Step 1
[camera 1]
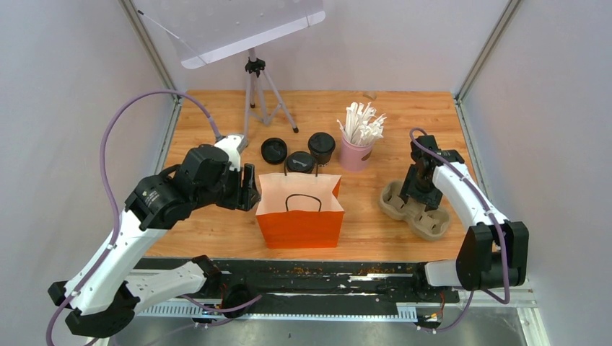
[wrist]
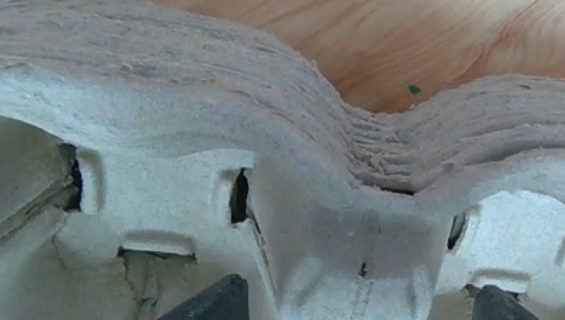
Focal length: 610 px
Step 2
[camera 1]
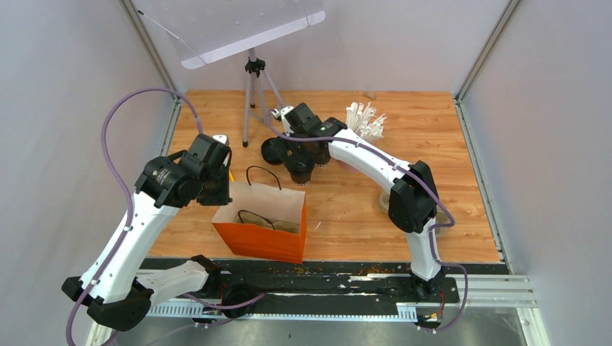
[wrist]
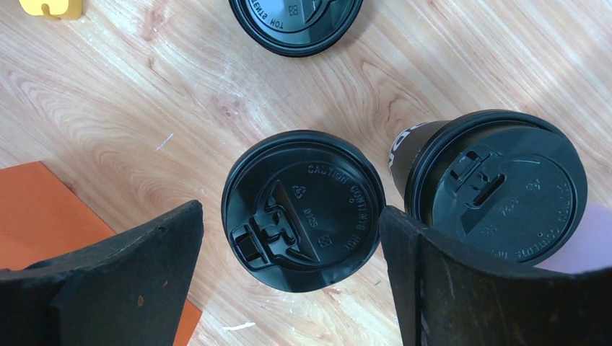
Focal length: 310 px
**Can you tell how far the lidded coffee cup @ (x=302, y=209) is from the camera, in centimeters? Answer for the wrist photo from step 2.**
Around 15.8 cm.

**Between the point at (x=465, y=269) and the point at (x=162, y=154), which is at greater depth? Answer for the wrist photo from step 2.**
The point at (x=162, y=154) is more distant.

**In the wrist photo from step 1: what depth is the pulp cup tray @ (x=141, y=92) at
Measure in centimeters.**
Estimated at 11.7 cm.

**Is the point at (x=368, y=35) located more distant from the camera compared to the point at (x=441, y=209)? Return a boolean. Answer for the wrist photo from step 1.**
true

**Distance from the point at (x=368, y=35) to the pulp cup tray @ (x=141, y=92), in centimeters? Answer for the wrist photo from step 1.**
I'd say 9.9 cm.

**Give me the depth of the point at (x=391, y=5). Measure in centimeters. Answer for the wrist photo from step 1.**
Estimated at 19.1 cm.

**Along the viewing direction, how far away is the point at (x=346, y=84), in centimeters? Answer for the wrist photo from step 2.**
It's 25.6 cm away.

